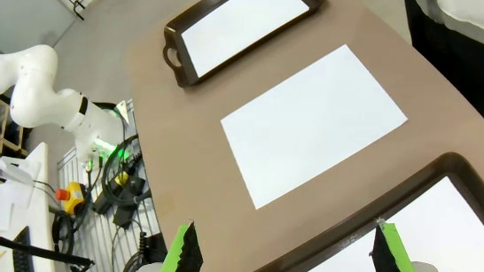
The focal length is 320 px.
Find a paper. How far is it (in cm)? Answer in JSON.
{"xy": [322, 115], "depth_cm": 56.6}
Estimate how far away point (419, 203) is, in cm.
43.7
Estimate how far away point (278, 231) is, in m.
0.50
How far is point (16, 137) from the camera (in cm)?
241.5
